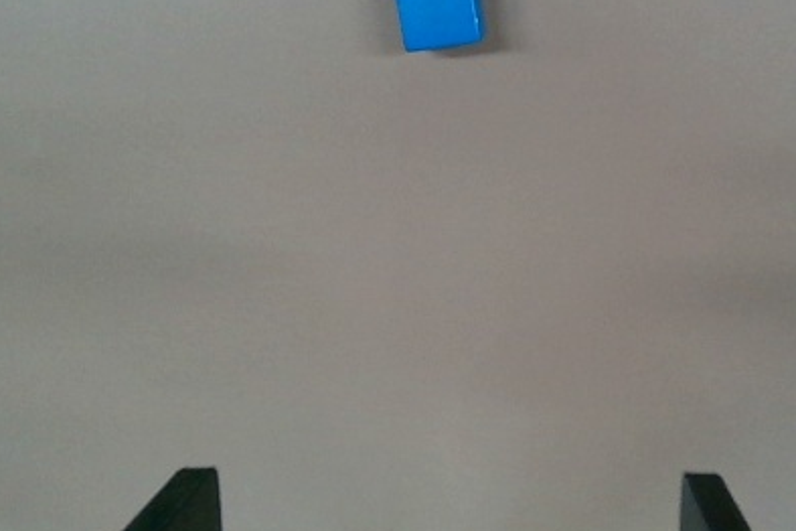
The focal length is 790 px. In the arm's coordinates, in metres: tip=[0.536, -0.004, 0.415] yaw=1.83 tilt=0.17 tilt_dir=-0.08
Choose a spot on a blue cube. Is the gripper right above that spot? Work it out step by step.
Blue cube: pixel (440, 11)
Where the gripper would land: (522, 131)
Gap right in the picture: about -0.049 m
Gap up in the picture: about 0.087 m
Picture right, in the arm's axes = (cos(yaw), sin(yaw)) = (cos(1.83), sin(1.83)) = (-0.256, 0.967)
Picture up, in the arm's axes = (-sin(yaw), cos(yaw)) = (-0.967, -0.256)
Move = gap right * picture right + gap up * picture up = -0.049 * (-0.256, 0.967) + 0.087 * (-0.967, -0.256) = (-0.072, -0.070) m
Goal = tip + move = (0.536, -0.004) + (-0.072, -0.070) = (0.464, -0.074) m
Distance to move = sqrt((-0.072)^2 + (-0.070)^2) = 0.100 m
Lined up (within 0.02 m)? 0.100 >= 0.02, so no
